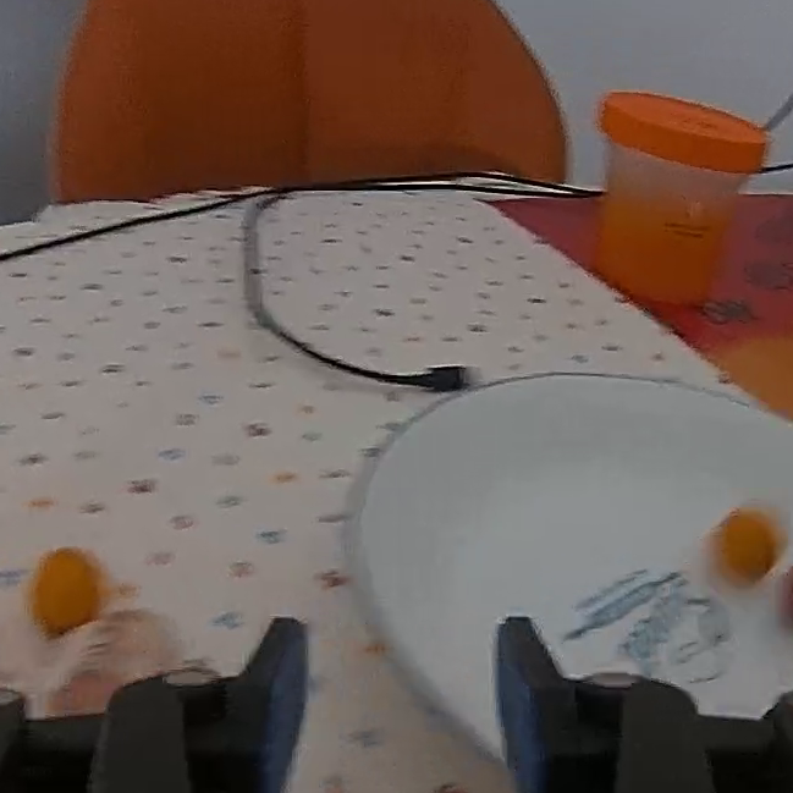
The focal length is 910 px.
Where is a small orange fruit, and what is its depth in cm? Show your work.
Location: (745, 543)
Opposite edges: (719, 572), (775, 516)
Size in the image = √((775 - 719)² + (572 - 516)²) = 79 px
True size ≈ 2.7 cm
Distance = focal length · true size / size in the image = 910 · 2.7 / 79 = 31.1 cm
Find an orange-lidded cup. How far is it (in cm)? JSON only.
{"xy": [677, 161], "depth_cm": 47.1}
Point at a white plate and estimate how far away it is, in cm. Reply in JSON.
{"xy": [562, 504], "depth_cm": 31.4}
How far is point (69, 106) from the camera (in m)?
0.63
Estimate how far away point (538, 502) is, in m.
0.31
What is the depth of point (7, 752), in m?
0.08
